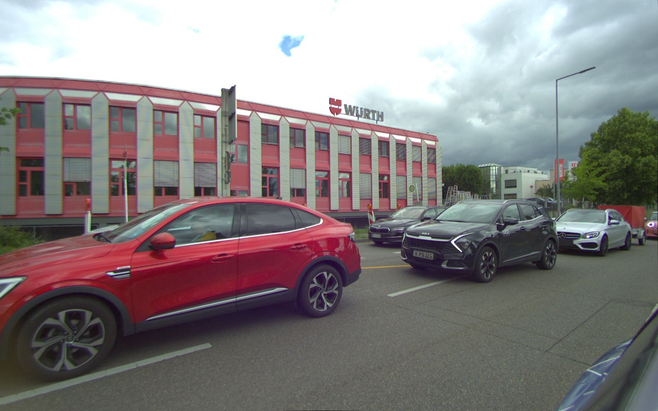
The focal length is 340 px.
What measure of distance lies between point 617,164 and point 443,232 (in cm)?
3585

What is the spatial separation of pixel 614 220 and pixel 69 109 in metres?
27.2

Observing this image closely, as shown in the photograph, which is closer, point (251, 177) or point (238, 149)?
point (251, 177)

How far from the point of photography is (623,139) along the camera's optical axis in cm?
3592

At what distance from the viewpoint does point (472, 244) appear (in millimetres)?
6460

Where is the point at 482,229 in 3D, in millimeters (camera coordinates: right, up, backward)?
(3073, -524, -6641)

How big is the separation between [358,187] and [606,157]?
26.2 meters

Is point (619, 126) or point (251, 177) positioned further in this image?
point (619, 126)

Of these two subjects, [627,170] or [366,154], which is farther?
[627,170]

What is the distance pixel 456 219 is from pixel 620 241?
26.3ft

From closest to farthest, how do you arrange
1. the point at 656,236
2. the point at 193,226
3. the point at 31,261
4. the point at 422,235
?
the point at 31,261, the point at 193,226, the point at 422,235, the point at 656,236

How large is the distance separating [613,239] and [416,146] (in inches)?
843

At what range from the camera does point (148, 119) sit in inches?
752

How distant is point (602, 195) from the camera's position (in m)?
35.1

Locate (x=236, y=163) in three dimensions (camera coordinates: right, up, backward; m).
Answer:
(-5.62, 2.32, -21.63)

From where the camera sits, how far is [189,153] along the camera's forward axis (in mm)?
19986

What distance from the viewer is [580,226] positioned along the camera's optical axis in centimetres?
1074

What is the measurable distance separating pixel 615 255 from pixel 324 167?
1789 cm

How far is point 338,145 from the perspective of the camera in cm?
2625

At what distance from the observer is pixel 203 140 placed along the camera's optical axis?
2053 centimetres

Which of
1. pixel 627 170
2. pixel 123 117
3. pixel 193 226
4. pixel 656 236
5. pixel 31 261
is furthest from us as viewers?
pixel 627 170

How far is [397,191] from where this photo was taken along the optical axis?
29.7 meters

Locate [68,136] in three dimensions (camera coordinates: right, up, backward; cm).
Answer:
(-1356, 330, -1802)
